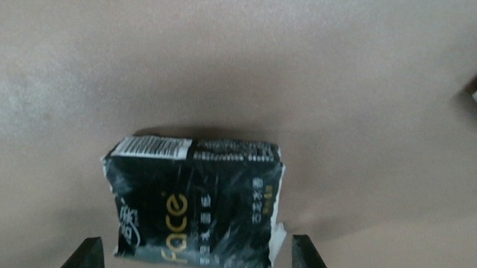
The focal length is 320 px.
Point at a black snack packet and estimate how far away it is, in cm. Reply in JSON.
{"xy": [196, 200], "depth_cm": 12.7}
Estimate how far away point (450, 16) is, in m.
0.125
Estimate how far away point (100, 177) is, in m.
0.160
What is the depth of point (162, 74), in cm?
14.1
